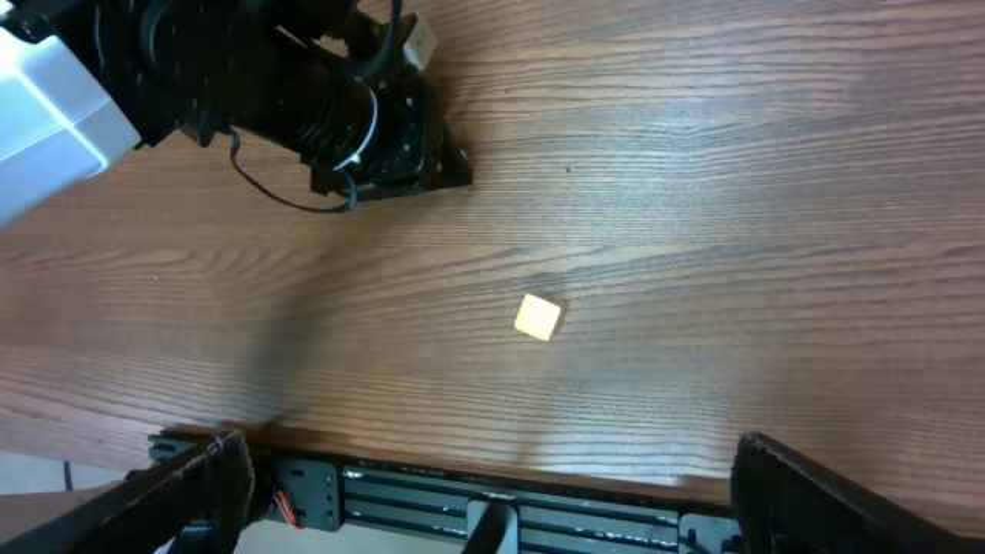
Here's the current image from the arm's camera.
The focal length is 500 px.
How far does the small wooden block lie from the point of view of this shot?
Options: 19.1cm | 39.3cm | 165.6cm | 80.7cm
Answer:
39.3cm
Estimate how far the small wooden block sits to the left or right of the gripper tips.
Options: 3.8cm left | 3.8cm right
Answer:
3.8cm right
